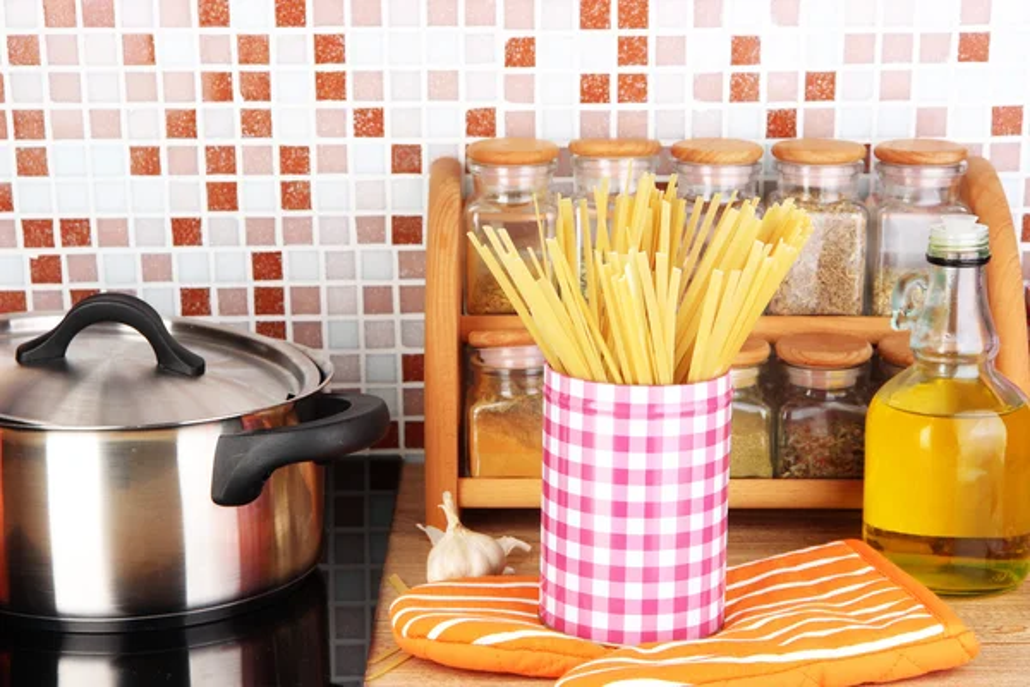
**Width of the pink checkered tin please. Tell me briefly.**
Probably around 0.3 feet.

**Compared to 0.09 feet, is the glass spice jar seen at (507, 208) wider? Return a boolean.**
true

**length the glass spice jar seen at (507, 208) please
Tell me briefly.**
0.4 feet.

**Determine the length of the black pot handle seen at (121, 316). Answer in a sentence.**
I'd say 0.3 feet.

